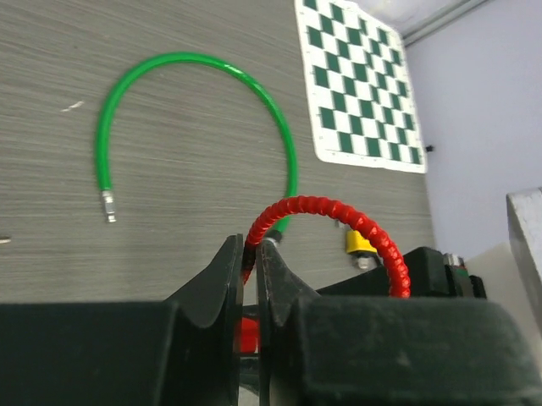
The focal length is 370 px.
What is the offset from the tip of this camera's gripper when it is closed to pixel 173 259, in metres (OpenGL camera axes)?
(-0.096, -0.042, -0.239)

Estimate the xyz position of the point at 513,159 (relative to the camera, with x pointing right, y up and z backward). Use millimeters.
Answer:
(452, 81, -697)

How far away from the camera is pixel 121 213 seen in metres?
0.363

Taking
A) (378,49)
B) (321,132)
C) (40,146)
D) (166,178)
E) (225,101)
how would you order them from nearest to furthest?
1. (40,146)
2. (166,178)
3. (225,101)
4. (321,132)
5. (378,49)

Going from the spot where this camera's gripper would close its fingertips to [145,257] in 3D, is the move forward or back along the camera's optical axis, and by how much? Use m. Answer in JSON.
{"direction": "forward", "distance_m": 0.221}

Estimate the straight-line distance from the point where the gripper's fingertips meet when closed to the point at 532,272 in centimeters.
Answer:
9.7

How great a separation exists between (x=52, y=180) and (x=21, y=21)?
15.9 centimetres

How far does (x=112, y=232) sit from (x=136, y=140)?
103 mm

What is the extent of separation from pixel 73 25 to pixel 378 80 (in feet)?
1.819

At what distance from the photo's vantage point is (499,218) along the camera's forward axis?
2.321 ft

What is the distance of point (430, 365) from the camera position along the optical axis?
3.1 cm

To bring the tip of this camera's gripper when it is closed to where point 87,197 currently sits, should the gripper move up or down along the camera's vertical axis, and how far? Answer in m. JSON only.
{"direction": "up", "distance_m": 0.024}

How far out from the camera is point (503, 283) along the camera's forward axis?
15.4cm

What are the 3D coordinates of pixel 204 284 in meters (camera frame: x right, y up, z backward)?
(-0.017, -0.021, -0.094)

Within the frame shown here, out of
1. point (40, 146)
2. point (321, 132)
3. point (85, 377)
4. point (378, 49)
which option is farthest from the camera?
point (378, 49)

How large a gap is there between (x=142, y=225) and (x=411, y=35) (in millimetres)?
778

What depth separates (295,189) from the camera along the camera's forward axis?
1.686 ft

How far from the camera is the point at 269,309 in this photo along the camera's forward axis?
0.078m

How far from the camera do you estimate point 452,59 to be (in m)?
0.797

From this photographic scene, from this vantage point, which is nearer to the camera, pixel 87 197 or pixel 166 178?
pixel 87 197

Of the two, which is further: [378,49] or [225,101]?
[378,49]

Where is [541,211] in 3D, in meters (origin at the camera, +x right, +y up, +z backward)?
(0.085, -0.003, -0.118)

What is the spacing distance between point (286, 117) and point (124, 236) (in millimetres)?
298

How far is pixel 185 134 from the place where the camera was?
0.430m

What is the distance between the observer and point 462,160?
767 millimetres

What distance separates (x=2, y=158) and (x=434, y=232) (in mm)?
726
